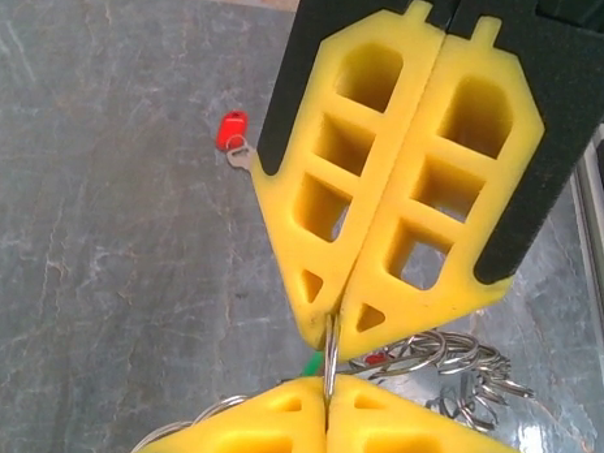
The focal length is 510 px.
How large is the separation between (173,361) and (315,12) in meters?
0.26

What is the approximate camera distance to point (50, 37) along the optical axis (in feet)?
1.70

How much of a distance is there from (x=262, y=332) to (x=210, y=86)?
0.837 ft

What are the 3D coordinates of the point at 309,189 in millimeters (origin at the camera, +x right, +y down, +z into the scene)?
(1, -7, 97)

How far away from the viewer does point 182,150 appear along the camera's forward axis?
0.42m

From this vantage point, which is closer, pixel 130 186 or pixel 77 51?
pixel 130 186

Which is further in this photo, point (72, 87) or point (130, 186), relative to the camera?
point (72, 87)

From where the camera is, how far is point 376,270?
9.0 cm

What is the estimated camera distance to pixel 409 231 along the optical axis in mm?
91

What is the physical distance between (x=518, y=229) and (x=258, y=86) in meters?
0.42

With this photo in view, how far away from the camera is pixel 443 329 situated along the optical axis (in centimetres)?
32.3

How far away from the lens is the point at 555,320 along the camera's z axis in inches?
12.92

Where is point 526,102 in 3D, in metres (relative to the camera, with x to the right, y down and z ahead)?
(0.034, -0.019, 0.075)

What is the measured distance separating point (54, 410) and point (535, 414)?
0.27m

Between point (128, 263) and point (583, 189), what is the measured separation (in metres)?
0.35

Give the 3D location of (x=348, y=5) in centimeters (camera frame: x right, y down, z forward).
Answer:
(0.8, -3.7, 8.5)

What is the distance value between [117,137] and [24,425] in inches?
9.15

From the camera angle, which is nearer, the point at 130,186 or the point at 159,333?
the point at 159,333

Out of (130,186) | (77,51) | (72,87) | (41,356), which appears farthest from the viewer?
(77,51)

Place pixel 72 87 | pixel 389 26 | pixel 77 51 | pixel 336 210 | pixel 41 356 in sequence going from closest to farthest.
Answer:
pixel 389 26 → pixel 336 210 → pixel 41 356 → pixel 72 87 → pixel 77 51

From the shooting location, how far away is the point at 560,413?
29.1 centimetres

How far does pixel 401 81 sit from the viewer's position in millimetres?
82

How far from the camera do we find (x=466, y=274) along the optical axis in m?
0.08
